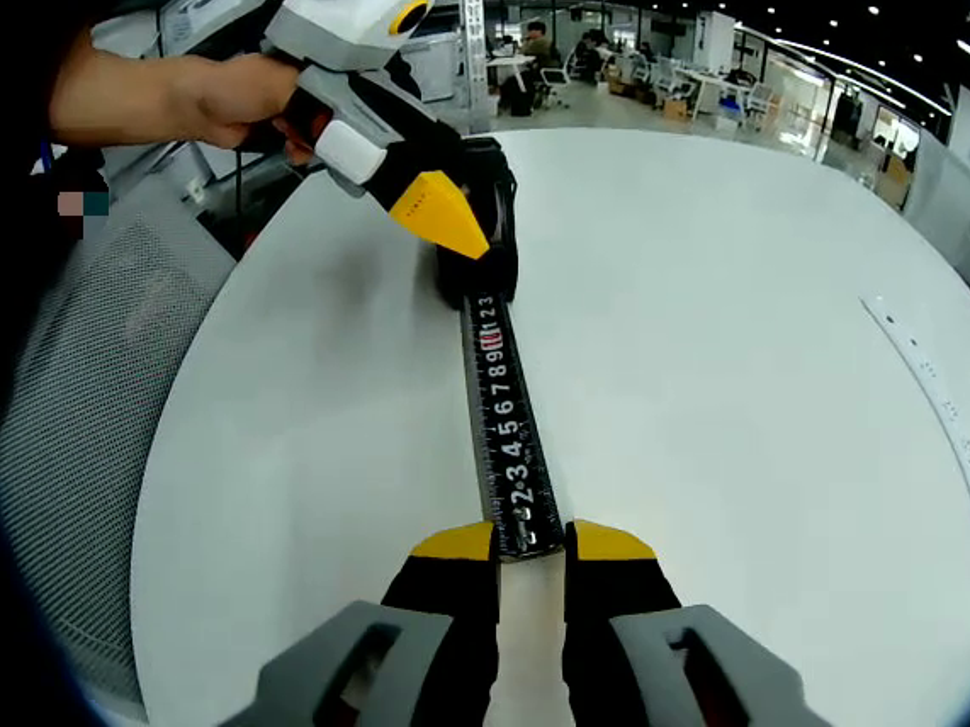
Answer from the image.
The tape measure at 513,471 is roughly 0.025 meters across.
The tape measure at 513,471 lies at roughly 0.129 meters from the camera.
